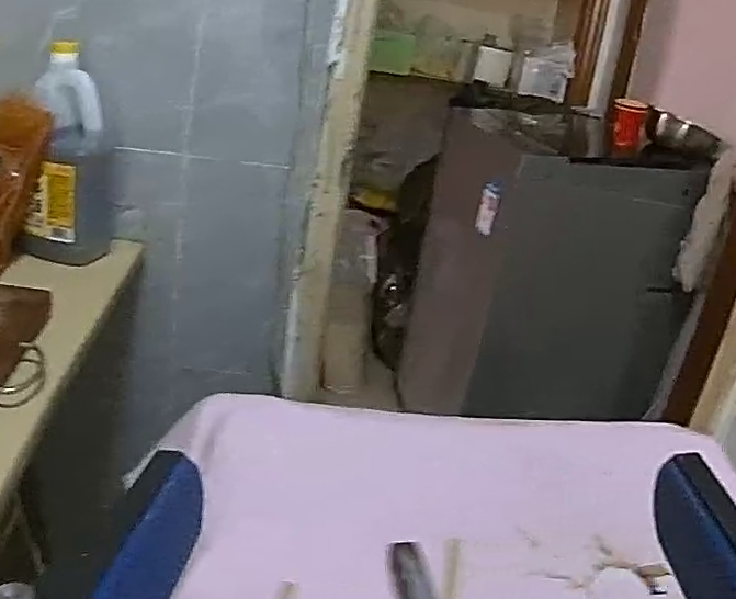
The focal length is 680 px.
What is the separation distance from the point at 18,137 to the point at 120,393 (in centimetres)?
40.1

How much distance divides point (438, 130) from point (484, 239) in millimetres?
810

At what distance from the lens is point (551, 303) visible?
133.0cm

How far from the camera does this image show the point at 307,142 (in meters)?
0.805

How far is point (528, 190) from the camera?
1221 mm

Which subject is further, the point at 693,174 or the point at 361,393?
the point at 361,393

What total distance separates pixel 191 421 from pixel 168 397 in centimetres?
42.2

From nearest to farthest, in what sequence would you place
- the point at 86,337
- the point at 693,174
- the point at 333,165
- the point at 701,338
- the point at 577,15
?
the point at 86,337 < the point at 333,165 < the point at 701,338 < the point at 693,174 < the point at 577,15

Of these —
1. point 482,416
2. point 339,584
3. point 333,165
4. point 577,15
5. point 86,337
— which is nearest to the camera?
point 339,584

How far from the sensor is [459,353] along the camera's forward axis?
4.788ft

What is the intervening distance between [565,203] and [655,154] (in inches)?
11.01

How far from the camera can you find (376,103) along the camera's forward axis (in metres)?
2.008

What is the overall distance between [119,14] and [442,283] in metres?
1.036

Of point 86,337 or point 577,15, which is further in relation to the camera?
point 577,15

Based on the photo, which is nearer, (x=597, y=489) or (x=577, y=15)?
(x=597, y=489)

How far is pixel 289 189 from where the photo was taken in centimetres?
82.8

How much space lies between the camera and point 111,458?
3.145ft

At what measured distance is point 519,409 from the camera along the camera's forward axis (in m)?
1.432

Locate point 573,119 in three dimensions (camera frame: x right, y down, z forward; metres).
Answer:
(0.562, -0.499, 1.761)

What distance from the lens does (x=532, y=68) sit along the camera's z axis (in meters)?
1.919

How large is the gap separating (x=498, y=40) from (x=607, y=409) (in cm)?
124.0

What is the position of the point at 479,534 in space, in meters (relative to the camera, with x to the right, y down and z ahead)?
(0.079, 0.172, 0.466)

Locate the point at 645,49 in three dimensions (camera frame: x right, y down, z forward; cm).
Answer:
(77.9, -71.1, 171.2)
